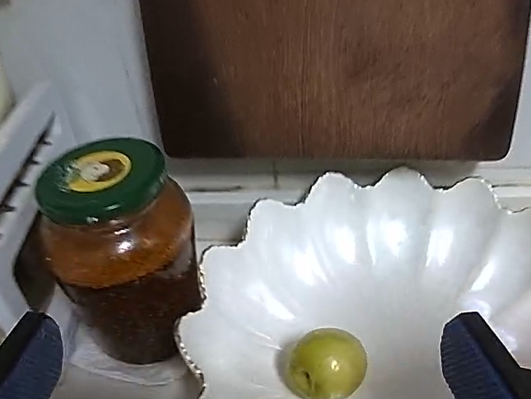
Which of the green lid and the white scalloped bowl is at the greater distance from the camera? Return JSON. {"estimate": "white scalloped bowl"}
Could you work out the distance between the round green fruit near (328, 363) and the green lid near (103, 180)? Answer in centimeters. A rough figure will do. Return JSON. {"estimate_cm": 17}
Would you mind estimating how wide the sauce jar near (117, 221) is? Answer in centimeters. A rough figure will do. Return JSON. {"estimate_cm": 9}
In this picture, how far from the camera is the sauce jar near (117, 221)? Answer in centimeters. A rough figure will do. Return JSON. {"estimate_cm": 28}
